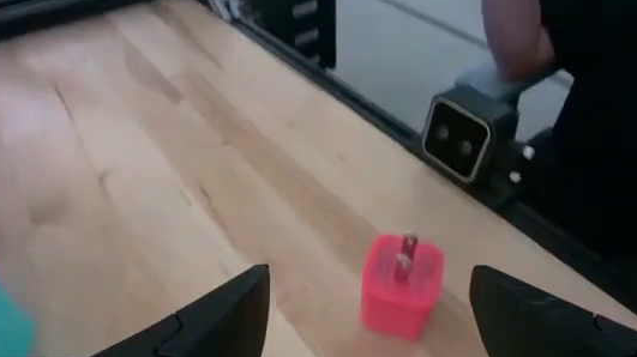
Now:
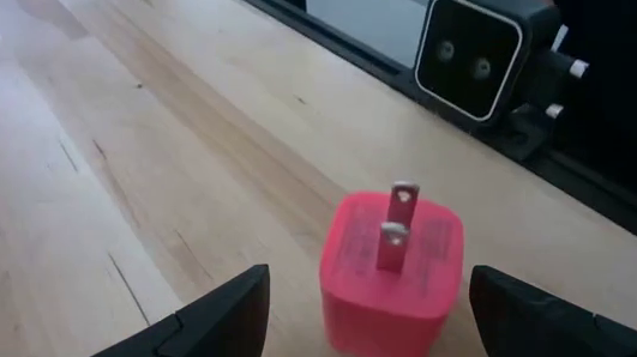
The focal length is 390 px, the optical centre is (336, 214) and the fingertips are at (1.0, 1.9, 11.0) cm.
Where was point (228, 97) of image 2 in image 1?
[288, 153]
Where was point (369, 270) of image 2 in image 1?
[390, 280]
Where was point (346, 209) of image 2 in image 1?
[377, 244]
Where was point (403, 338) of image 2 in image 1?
[408, 320]
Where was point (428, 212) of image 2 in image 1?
[424, 250]
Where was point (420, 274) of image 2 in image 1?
[418, 284]
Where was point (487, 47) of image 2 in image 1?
[469, 135]
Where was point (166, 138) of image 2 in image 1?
[248, 184]
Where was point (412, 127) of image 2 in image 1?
[420, 180]
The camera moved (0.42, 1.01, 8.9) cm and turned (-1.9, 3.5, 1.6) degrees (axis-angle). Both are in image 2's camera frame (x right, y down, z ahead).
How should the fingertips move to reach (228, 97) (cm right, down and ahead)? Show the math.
Match in image 1: (288, 153)
Lens distortion: small
With the camera's turn undone = (288, 153) rotated by (1.9, -3.5, -1.6) degrees = (261, 141)
Parallax in y = 141 - 97 = 44 px
Pixels from centre = 141 - 214 = -73 px
Depth = (focal length * move down - pixels from centre * move ahead) / parallax = (390 * 1.01 - (-73) * 8.9) / 44 = (393.9 - (-649.7)) / 44 = 1043.6 / 44 = 23.7 cm
Right of the camera = (x - centre x) * depth / focal length = (228 - 336) * 23.7 / 390 = -6.6 cm
Down from the camera = (y - centre y) * depth / focal length = (97 - 214) * 23.7 / 390 = -7.1 cm
Offset = (right, down, depth) - fingertips = (-6.6, -7.1, 23.7) - (1.0, 1.9, 11.0) = (-7.6, -9.0, 12.7) cm
If I closed now, would that point be between the fingertips? no
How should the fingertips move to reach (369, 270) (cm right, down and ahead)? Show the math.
Match in image 1: (390, 280)
Lens distortion: small
With the camera's turn undone = (390, 280) rotated by (1.9, -3.5, -1.6) degrees = (367, 265)
Parallax in y = 265 - 270 = -5 px, too small to triangulate
Depth by eye: about 10.3 cm
Right of the camera = (x - centre x) * depth / focal length = (369 - 336) * 10.3 / 390 = 0.9 cm
Down from the camera = (y - centre y) * depth / focal length = (270 - 214) * 10.3 / 390 = 1.5 cm
Offset = (right, down, depth) - fingertips = (0.9, 1.5, 10.3) - (1.0, 1.9, 11.0) = (-0.1, -0.4, -0.7) cm
If I closed now, would that point be between the fingertips? yes
